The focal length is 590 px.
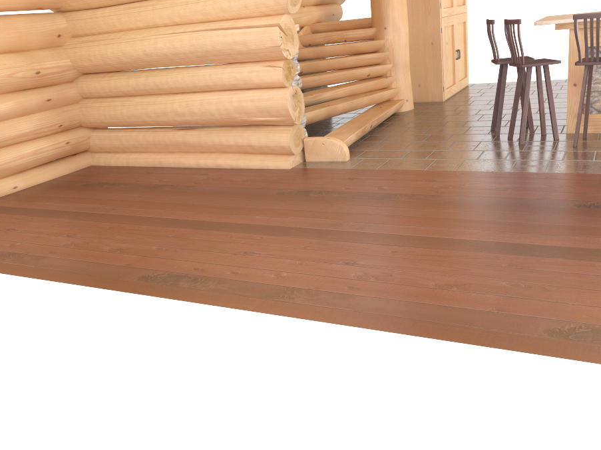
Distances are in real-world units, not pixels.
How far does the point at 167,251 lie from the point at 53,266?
87 centimetres

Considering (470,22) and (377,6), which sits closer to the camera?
(377,6)

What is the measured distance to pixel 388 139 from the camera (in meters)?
7.40

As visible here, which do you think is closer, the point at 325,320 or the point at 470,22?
the point at 325,320

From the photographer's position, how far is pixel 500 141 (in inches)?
262

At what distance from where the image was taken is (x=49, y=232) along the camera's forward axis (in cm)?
535

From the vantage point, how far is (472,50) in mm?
13805

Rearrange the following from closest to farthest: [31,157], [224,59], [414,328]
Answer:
[414,328], [224,59], [31,157]

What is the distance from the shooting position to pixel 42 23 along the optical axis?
7.23 metres

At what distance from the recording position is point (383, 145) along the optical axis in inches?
281

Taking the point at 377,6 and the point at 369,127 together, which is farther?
the point at 377,6

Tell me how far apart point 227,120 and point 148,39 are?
131 centimetres

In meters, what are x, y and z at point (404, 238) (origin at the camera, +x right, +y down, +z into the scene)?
(0.75, 0.10, 4.24)

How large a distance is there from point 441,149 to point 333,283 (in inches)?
137

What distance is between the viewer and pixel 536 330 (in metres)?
2.91

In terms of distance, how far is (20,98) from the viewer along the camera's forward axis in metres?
7.01

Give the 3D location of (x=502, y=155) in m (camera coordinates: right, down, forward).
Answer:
(2.11, -0.73, 6.08)

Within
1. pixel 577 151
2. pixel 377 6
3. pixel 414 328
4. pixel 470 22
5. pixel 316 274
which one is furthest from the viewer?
pixel 470 22

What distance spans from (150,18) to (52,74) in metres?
1.46

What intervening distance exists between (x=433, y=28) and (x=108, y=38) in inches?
198

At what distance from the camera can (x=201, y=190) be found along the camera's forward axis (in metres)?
6.13

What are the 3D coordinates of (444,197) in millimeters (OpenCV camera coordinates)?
(1236, -239, 5020)

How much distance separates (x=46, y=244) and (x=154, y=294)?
1.71 meters
